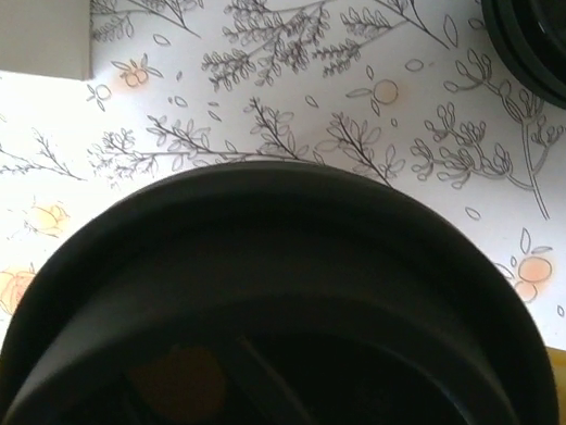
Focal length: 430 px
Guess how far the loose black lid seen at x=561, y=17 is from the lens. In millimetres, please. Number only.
136
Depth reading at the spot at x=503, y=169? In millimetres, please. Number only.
164
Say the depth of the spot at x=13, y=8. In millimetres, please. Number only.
113
